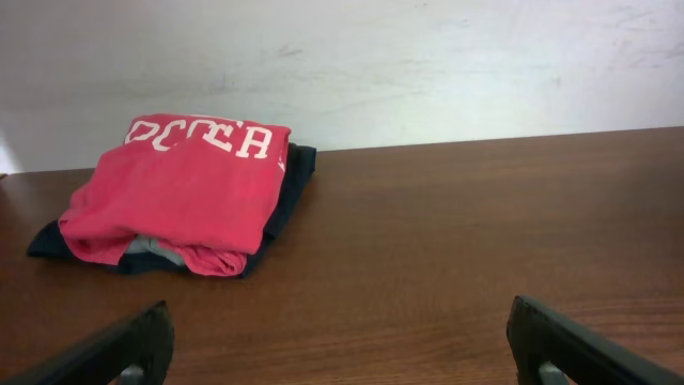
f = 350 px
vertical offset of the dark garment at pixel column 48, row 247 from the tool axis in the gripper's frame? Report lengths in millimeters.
Down: 153 millimeters
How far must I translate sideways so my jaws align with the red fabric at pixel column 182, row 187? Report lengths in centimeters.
Left: 15.9 centimeters
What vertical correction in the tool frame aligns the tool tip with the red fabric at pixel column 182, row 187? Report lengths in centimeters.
Down: 7.4 centimeters
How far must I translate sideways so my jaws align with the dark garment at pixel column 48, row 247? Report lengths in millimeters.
Left: 331 millimeters
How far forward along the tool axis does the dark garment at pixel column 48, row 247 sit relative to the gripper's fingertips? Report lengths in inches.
9.8 inches
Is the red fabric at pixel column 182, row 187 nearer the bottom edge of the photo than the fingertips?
No
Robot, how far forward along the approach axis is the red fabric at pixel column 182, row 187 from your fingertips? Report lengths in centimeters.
24.1 centimeters
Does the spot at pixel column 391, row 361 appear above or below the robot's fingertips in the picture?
Below
